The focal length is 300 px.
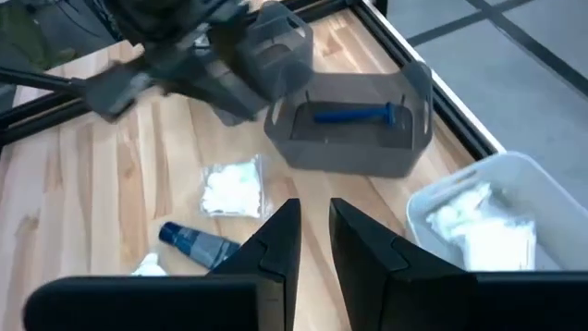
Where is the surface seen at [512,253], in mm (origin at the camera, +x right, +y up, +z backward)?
(207, -83, -284)

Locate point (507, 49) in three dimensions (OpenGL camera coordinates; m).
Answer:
(1.082, 0.589, -1.518)

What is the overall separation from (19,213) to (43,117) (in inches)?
7.49

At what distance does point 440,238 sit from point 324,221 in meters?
0.137

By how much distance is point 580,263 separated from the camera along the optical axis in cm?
28.6

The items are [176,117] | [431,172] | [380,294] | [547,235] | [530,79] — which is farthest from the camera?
[530,79]

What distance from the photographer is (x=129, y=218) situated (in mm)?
442

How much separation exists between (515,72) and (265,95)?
1.654m

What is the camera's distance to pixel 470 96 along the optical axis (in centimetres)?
142.1

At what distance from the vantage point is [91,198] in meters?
0.471

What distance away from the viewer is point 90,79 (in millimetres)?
189

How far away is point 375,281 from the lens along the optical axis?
6.6 cm

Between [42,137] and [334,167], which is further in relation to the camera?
[42,137]

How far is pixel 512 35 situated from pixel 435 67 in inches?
17.42

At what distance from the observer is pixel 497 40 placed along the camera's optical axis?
5.116 ft

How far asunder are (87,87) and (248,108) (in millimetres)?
111

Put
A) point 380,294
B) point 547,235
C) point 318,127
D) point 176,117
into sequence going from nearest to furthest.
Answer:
point 380,294 → point 547,235 → point 318,127 → point 176,117

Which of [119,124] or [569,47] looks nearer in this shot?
[119,124]

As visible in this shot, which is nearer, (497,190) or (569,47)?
(497,190)

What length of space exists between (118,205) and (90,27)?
1.447m

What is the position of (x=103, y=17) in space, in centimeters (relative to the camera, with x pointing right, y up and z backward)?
(-89.7, 69.6, -139.2)

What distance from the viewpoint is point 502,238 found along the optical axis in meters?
0.290

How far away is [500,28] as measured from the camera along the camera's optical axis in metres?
1.592
